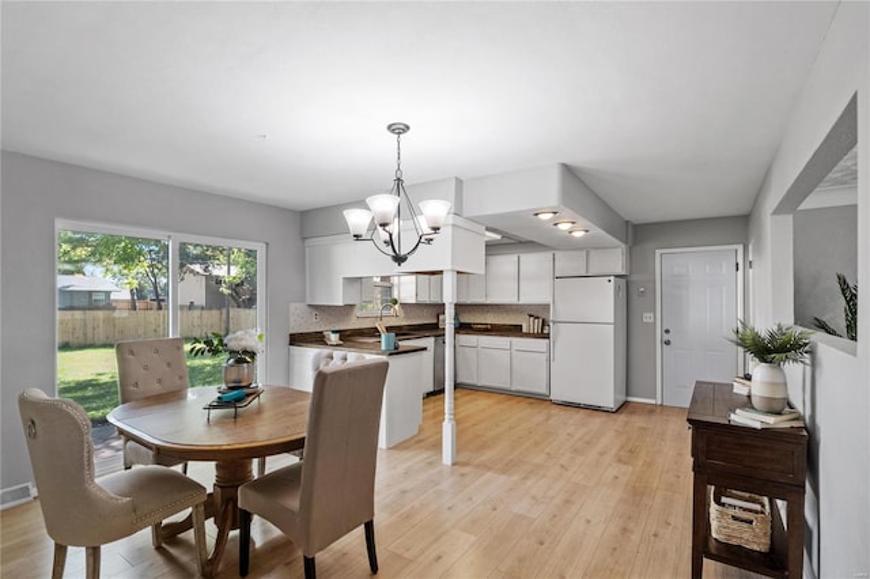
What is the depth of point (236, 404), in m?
2.51
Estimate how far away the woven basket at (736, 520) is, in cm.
208.6
